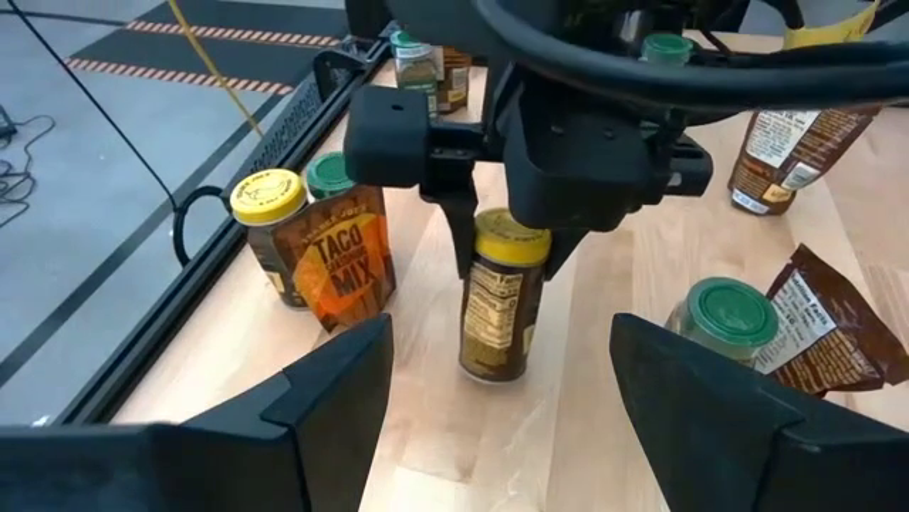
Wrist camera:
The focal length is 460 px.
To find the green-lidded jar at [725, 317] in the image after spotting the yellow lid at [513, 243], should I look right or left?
Right.
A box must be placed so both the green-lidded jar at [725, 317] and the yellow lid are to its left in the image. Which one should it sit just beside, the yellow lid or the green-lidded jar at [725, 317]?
The green-lidded jar.
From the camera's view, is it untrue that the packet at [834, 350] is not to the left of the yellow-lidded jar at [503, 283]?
No.
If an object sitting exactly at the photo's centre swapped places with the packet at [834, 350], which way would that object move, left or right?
Right.
